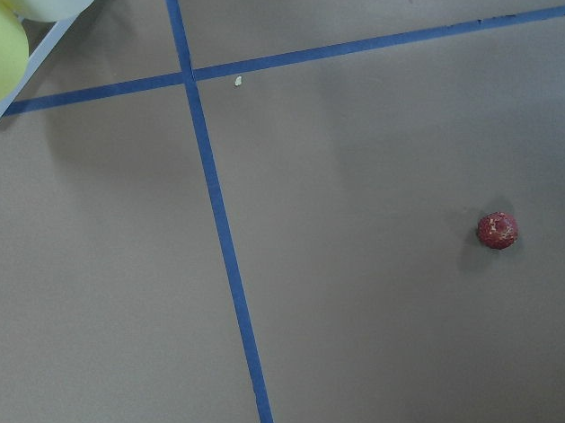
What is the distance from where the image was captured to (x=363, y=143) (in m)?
0.36

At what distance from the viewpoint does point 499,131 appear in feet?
1.22

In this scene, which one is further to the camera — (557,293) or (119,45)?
(557,293)

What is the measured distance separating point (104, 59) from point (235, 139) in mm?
123

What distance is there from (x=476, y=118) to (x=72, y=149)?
0.34 m

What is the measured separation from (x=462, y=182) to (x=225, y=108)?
212 mm

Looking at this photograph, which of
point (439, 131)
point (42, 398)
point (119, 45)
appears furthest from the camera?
point (439, 131)

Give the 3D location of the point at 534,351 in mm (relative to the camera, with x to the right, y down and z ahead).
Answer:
(217, 121, 358)

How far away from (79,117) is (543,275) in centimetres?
41.3

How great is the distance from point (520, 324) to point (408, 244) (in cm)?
12.1

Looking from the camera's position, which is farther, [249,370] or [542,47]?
[542,47]

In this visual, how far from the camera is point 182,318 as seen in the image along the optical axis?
0.33 metres

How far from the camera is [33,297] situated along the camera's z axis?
31.7cm

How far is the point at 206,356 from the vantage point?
1.077 ft

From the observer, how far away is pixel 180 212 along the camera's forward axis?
335 millimetres

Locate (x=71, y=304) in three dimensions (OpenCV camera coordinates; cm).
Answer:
(-16.2, 7.2, 32.0)

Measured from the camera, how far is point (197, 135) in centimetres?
34.1

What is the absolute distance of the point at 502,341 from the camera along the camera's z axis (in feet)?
1.17

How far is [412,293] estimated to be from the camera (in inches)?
13.80

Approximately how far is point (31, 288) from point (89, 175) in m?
0.10

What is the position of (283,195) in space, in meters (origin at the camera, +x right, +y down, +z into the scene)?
(0.001, -0.013, 0.345)

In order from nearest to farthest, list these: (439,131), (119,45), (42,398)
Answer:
(42,398) < (119,45) < (439,131)

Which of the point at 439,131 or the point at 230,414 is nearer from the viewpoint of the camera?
the point at 230,414
